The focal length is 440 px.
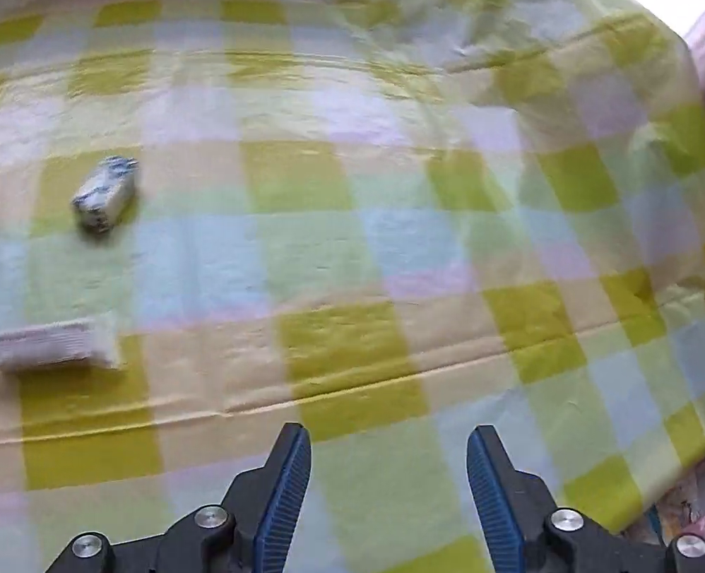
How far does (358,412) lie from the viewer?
0.172 m

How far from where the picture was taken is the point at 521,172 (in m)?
0.299

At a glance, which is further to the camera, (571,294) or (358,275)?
(571,294)

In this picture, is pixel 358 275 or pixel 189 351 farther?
pixel 358 275

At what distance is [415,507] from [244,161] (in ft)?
0.625

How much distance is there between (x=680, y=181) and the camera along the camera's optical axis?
26.6 cm

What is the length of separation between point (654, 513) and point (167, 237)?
415 millimetres

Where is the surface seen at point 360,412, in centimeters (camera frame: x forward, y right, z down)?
(17.2, 0.3, 5.1)

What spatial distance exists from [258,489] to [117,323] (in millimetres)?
109

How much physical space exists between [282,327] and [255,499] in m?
0.104

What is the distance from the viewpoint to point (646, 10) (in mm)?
274

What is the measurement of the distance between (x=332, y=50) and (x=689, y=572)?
37.8 centimetres

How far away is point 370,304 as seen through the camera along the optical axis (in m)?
0.202

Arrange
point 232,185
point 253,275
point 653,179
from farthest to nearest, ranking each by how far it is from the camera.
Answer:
1. point 653,179
2. point 232,185
3. point 253,275

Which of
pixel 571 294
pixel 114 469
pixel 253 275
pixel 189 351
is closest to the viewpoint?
pixel 114 469

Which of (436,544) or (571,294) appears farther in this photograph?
(571,294)

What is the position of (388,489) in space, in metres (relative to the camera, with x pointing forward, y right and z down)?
(0.158, 0.013, 0.079)

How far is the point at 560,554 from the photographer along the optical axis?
0.207 ft

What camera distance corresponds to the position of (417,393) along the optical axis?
18.4 cm

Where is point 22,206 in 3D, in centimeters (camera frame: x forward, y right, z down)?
(17.0, -16.6, -4.4)

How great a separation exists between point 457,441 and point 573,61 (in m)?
0.337

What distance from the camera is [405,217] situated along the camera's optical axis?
0.787 ft

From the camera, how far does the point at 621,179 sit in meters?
0.295
